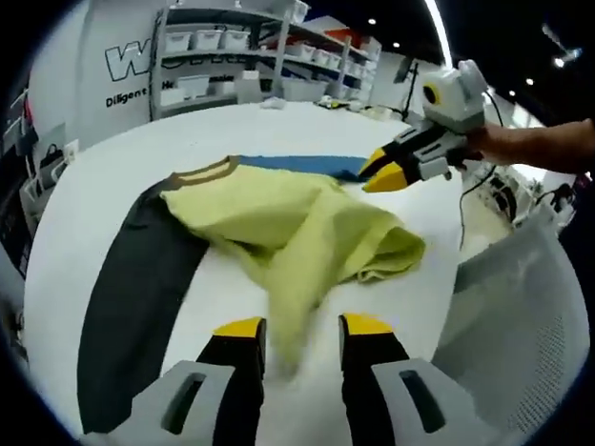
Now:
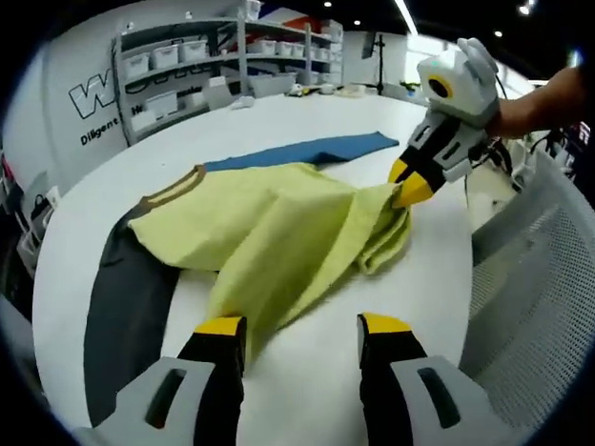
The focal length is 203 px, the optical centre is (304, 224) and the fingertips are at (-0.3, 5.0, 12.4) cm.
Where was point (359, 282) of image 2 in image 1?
[358, 289]
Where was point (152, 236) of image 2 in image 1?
[183, 210]
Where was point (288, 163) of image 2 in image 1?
[315, 173]
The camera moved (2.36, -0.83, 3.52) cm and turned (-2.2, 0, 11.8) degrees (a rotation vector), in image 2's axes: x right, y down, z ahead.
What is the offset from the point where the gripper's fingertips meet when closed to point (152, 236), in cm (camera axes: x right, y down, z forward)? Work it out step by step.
Match in image 1: (183, 210)
Lens distortion: too large to triangulate
Estimated depth ≈ 18.1 cm
Right of the camera ≈ -17.1 cm
Down from the camera ≈ 1.4 cm
From the fingertips = (right, down, depth) - fingertips = (-17.1, 1.4, 18.1) - (-0.3, 5.0, 12.4) = (-16.8, -3.6, 5.7) cm
Would closing now pinch that exact spot? no
